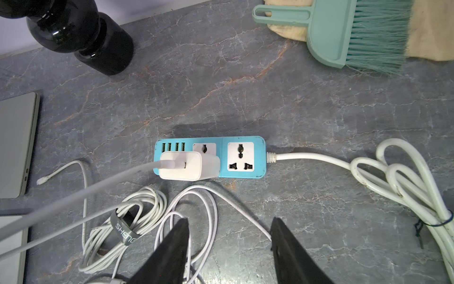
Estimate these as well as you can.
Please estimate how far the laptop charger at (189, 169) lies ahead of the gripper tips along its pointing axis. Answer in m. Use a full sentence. The gripper's remaining advance to be level with the laptop charger at (189, 169) is 0.061 m.
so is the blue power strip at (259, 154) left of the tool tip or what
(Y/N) N.
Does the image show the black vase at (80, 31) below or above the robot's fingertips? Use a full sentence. The black vase at (80, 31) appears above the robot's fingertips in the image.
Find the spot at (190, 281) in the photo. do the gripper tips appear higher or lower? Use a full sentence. In the photo, the gripper tips appear higher than the spot at (190, 281).
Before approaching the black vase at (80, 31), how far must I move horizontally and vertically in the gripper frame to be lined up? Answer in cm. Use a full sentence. In the end effector's frame, pointing the fingers straight at the black vase at (80, 31) calls for a shift of 22.0 cm to the left and 11.6 cm up.
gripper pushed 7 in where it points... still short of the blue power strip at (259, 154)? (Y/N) N.
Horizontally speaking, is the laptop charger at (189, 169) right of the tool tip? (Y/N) N.
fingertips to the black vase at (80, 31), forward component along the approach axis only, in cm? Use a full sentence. Projected onto the approach axis, the distance from the fingertips to the black vase at (80, 31) comes to 21.4 cm.
